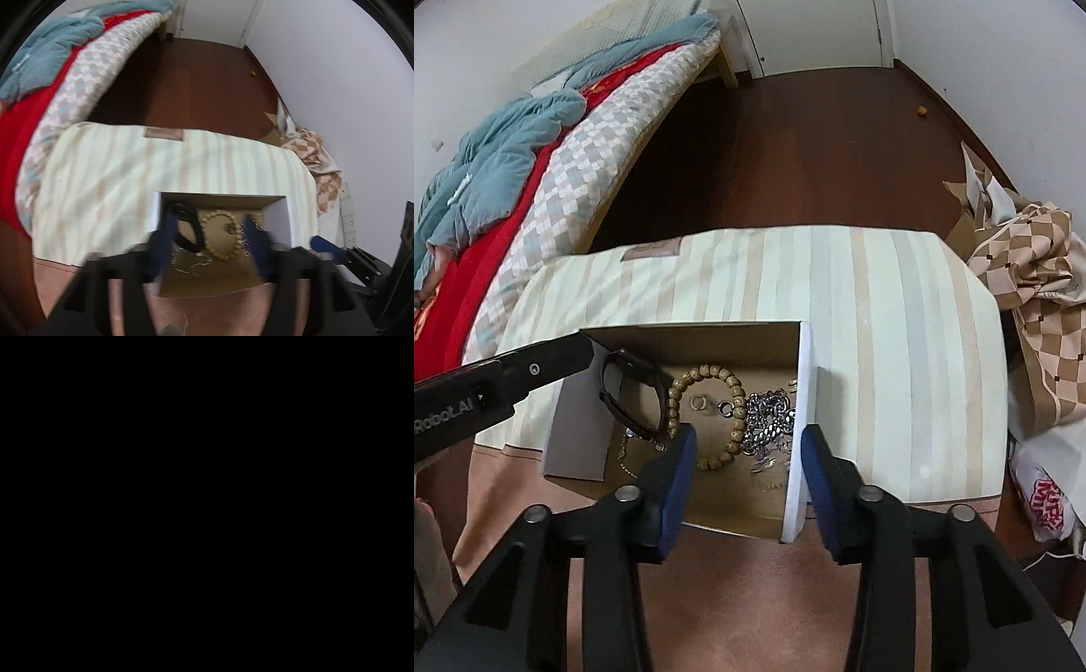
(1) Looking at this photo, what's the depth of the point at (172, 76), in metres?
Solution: about 1.023 metres
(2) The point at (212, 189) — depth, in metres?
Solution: about 0.260 metres
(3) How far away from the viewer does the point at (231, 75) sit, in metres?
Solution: about 1.194 metres
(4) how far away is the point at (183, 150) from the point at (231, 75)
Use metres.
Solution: about 1.272 metres
